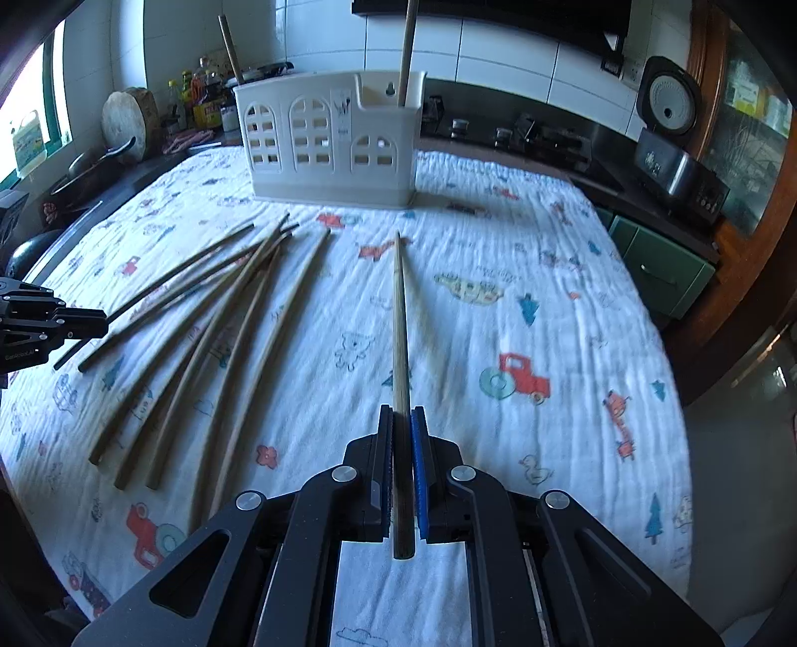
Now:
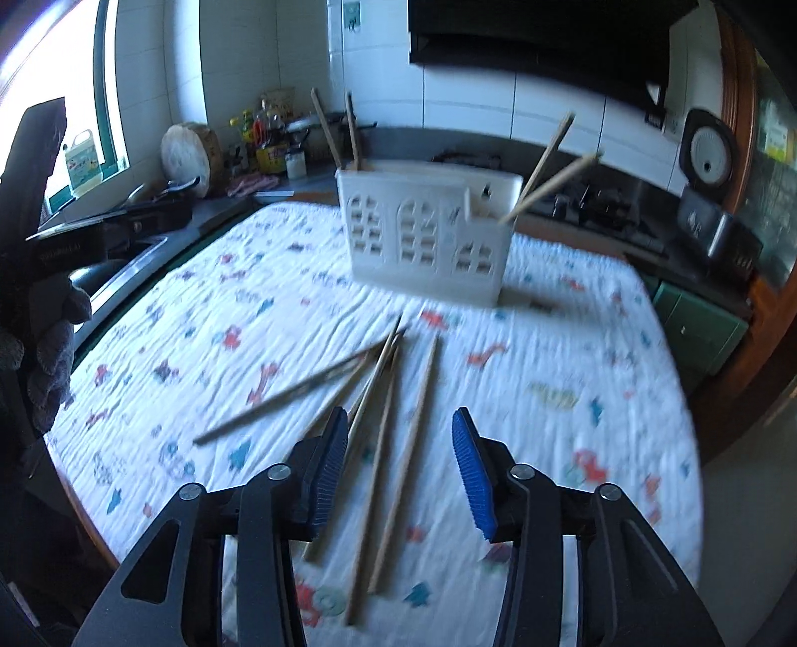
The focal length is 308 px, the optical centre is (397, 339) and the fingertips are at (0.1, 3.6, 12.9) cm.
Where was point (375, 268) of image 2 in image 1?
[274, 180]
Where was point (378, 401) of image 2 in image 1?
[247, 300]
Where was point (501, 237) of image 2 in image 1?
[402, 126]
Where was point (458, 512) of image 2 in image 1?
[326, 427]
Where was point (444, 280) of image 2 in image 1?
[343, 181]
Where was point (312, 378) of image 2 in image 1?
[187, 286]
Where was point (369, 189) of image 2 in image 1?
[262, 95]
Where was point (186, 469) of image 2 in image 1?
[71, 397]
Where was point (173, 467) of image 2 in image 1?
[62, 398]
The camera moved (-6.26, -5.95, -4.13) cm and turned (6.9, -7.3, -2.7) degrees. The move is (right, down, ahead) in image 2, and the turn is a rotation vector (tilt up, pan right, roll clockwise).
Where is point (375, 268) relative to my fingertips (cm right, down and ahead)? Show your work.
In image 1: (274, 180)
Lens distortion: too large to triangulate
Estimated depth ≈ 35.7 cm
Right of the camera ≈ -2.6 cm
Down from the camera ≈ -8.4 cm
From the fingertips = (right, down, depth) - fingertips = (-2.6, -8.4, 35.7) - (0.1, 3.6, 12.9) = (-2.7, -12.0, 22.8) cm
Would closing now pinch that exact spot? no
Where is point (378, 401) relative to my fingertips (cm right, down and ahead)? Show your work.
In image 1: (247, 300)
Lens distortion: too large to triangulate
Estimated depth ≈ 25.3 cm
Right of the camera = (x - centre x) * depth / focal length = (378 - 397) * 25.3 / 308 = -1.6 cm
Down from the camera = (y - centre y) * depth / focal length = (401 - 339) * 25.3 / 308 = 5.1 cm
From the fingertips = (right, down, depth) - fingertips = (-1.6, 5.1, 25.3) - (0.1, 3.6, 12.9) = (-1.7, 1.5, 12.4) cm
Would closing now pinch that exact spot? no
